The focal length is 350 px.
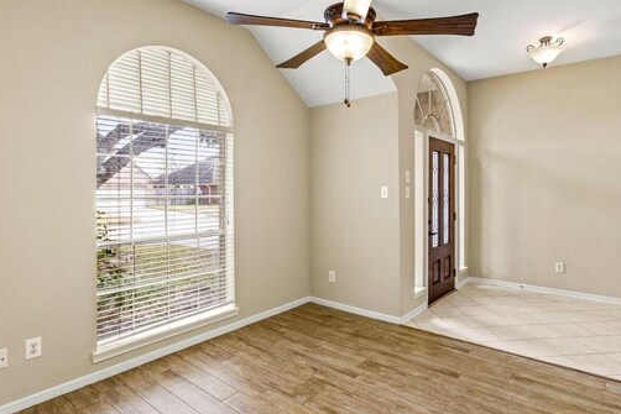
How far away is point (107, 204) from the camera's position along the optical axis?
2.75m

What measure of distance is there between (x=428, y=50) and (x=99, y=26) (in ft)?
10.6

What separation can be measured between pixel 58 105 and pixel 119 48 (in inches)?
24.9

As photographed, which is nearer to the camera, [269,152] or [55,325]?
[55,325]

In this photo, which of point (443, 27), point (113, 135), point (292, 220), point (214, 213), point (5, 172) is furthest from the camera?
point (292, 220)

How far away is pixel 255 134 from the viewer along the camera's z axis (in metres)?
3.70

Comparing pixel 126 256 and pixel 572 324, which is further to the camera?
pixel 572 324

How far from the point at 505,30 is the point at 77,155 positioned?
3.91 m

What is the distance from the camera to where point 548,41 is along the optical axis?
3.48 metres

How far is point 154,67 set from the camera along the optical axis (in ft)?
9.71

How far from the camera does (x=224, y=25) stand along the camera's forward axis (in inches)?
133

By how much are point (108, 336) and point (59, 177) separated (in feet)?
4.07

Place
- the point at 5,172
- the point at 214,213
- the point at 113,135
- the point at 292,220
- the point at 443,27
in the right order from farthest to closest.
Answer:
the point at 292,220
the point at 214,213
the point at 113,135
the point at 5,172
the point at 443,27

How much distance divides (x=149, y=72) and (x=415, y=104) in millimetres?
2655

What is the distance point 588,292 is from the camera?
425cm

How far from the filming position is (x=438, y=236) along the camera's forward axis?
14.5ft

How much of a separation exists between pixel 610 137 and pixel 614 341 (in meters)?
2.43

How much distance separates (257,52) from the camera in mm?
3691

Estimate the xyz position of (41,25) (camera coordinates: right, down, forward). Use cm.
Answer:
(-176, -120, 238)

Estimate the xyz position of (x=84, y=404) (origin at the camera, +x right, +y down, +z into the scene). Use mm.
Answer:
(-1449, 1273, 2419)

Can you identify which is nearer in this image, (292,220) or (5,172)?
(5,172)

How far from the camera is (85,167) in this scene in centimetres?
261

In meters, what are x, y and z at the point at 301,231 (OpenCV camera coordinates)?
(-0.10, 0.29, 4.31)
